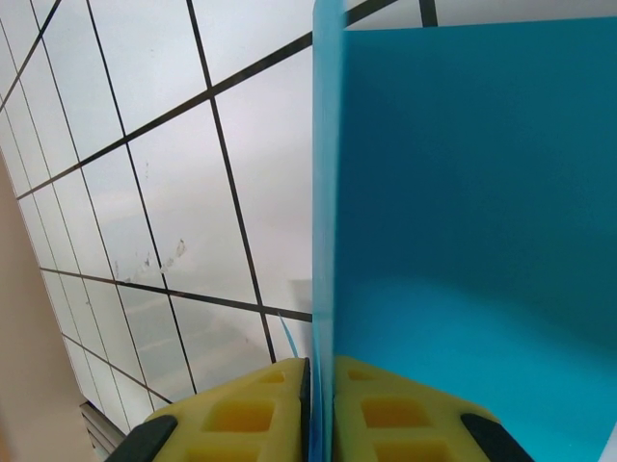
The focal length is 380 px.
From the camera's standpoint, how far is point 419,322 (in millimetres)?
116

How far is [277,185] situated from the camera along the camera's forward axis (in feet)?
0.49

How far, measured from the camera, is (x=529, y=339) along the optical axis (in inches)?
3.76

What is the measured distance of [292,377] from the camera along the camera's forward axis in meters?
0.08

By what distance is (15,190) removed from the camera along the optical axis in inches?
20.23

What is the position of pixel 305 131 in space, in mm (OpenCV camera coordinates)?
(-1, -36, 133)

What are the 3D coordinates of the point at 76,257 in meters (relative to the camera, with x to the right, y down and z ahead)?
(-0.237, 0.023, 0.386)

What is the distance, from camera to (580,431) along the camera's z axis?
9.4cm

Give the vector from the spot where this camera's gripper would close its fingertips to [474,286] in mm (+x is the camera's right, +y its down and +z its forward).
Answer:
(42, -21, 8)

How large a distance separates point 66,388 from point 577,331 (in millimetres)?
700

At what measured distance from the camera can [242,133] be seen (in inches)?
6.17

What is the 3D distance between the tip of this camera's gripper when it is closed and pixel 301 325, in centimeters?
7.1

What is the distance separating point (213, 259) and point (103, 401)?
0.41m

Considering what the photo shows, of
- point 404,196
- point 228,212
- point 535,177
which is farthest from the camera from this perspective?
point 228,212

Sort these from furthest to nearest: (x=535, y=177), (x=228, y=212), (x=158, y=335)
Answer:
(x=158, y=335) > (x=228, y=212) > (x=535, y=177)

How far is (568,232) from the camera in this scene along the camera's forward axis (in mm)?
84

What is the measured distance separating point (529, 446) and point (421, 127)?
91 millimetres

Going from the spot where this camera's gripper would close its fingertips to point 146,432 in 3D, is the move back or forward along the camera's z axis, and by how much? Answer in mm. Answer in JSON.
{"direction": "back", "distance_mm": 34}

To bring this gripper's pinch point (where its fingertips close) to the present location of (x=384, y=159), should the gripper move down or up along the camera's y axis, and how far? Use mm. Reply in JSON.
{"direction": "up", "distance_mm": 56}

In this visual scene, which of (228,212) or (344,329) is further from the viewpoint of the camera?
(228,212)

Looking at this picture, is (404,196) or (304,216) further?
(304,216)

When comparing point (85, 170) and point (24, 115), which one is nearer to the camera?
point (85, 170)

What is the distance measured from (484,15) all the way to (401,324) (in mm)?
86

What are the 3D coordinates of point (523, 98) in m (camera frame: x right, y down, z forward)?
(0.048, -0.030, 0.084)

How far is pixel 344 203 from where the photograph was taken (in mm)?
124

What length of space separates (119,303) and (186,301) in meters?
0.13

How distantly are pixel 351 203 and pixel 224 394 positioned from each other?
2.80 inches
